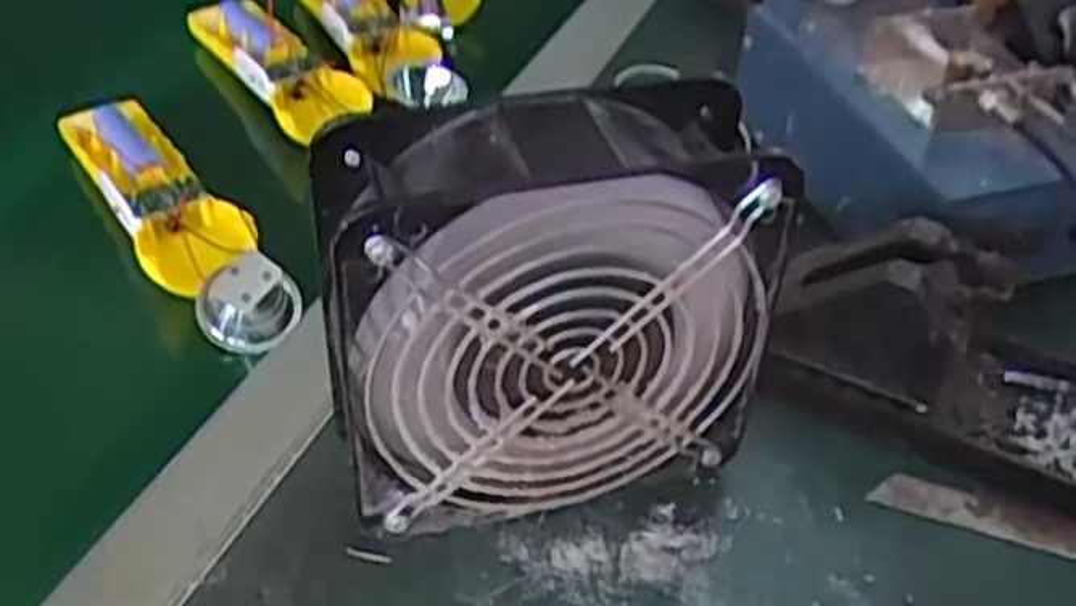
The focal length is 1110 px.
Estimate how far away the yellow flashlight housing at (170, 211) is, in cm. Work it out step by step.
Endpoints: (60, 116), (199, 291)
Actual size ≈ 10.9 cm
Apparent size = √((199 − 60)² + (291 − 116)²) = 223 px
Depth = focal length × actual size ÷ apparent size = 1110 × 10.9 ÷ 223 = 54.3 cm
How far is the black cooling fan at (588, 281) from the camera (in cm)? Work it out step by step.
Endpoints: (313, 188), (804, 188)
Actual size ≈ 17.2 cm
Apparent size = 804 − 313 = 491 px
Depth = focal length × actual size ÷ apparent size = 1110 × 17.2 ÷ 491 = 38.9 cm
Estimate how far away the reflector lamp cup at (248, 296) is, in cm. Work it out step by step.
Endpoints: (210, 342), (283, 269)
Actual size ≈ 4.5 cm
Apparent size = √((283 − 210)² + (342 − 269)²) = 103 px
Depth = focal length × actual size ÷ apparent size = 1110 × 4.5 ÷ 103 = 48.5 cm
